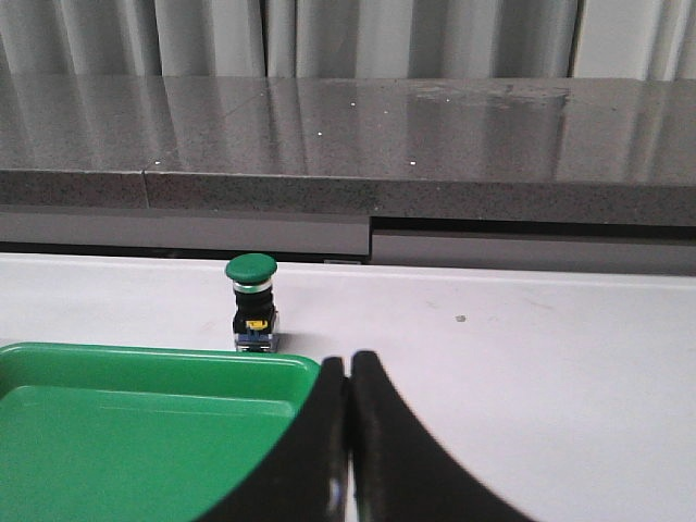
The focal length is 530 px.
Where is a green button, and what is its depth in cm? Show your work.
Location: (247, 269)
Edges: (226, 268), (276, 268)
Size in the image = 276 - 226 = 50 px
True size ≈ 3.7 cm
Depth = focal length · true size / size in the image = 530 · 3.7 / 50 = 39.2 cm
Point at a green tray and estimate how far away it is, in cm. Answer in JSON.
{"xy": [116, 434], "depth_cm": 34.9}
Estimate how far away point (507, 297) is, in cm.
49.8
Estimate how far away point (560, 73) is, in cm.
103.6
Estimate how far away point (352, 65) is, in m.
1.05
